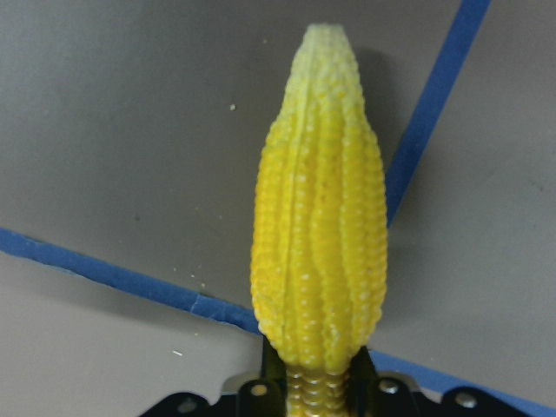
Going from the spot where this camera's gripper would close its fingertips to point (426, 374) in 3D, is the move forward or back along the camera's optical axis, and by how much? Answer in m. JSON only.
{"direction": "forward", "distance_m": 0.023}

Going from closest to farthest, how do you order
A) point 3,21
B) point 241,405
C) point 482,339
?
point 241,405
point 3,21
point 482,339

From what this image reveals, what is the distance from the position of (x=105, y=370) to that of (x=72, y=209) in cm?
7.5

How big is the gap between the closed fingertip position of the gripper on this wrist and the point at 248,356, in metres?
0.035

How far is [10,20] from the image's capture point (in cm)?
14.7

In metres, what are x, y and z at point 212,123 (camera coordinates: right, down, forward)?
(-0.026, -0.033, 0.156)

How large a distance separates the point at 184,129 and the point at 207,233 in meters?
0.043

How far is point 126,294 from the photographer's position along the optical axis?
0.173 meters

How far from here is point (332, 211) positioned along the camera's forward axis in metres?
0.115

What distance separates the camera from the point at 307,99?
0.117m

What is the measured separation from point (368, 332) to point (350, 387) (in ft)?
0.067

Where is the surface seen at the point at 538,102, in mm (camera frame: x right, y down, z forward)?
(98, -41, 153)

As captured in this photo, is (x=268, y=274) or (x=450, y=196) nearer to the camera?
(x=268, y=274)

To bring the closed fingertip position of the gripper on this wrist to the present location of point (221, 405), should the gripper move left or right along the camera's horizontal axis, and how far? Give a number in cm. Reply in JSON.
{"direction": "left", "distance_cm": 2.9}

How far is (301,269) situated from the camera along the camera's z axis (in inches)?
4.60

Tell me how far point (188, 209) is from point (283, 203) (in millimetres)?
60

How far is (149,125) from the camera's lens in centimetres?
15.6

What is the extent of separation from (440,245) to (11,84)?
0.180m

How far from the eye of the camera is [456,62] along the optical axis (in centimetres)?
14.9

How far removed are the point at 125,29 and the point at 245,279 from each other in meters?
0.107

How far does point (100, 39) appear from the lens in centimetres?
14.8

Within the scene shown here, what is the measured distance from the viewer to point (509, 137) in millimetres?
156

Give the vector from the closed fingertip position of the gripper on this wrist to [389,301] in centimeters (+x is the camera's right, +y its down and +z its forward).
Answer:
(3.5, -1.8, 1.4)

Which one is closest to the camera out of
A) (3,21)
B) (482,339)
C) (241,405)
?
(241,405)

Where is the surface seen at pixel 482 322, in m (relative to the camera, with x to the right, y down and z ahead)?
(0.088, 0.049, 0.176)

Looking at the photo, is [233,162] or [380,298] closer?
[380,298]

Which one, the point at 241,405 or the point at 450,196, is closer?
the point at 241,405
